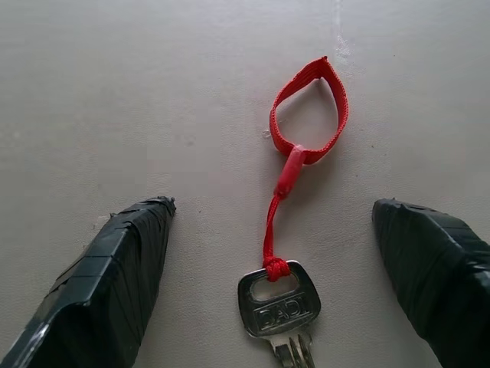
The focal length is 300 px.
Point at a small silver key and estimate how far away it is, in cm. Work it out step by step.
Pixel: (279, 318)
Opposite edges: (240, 314), (318, 314)
Size in the image = 318 - 240 = 78 px
Actual size ≈ 2.3 cm
Distance = focal length × actual size / size in the image = 300 × 2.3 / 78 = 8.8 cm
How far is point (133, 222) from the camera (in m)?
0.074
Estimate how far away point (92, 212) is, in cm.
10.5
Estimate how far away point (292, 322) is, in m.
0.088
